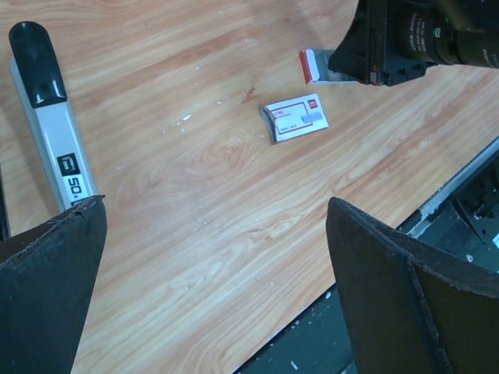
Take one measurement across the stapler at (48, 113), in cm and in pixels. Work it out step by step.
Real size ≈ 3.2 cm
Endpoints: (29, 120), (70, 107)
Apparent size = √((70 − 29)² + (120 − 107)²) = 43 px
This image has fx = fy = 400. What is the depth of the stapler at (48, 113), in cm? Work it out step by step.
Distance = focal length × real size / apparent size = 400 × 3.2 / 43 = 29.8 cm
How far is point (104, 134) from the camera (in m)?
0.342
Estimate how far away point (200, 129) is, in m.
0.375
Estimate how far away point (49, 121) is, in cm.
28.3
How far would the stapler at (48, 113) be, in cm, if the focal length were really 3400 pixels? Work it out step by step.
Distance = focal length × real size / apparent size = 3400 × 3.2 / 43 = 253.0 cm
